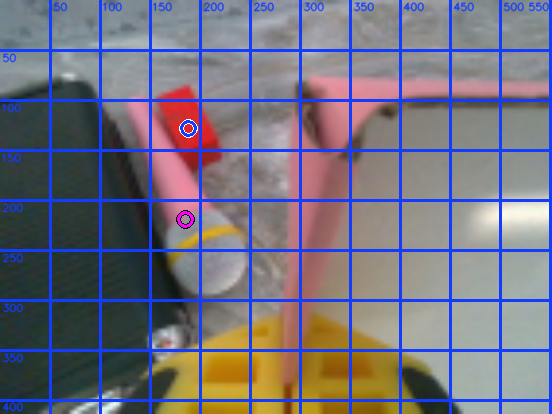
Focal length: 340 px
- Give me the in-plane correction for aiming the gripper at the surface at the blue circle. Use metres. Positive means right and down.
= [-0.074, -0.015]
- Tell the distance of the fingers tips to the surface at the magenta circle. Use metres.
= 0.140
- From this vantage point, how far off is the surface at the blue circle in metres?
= 0.260
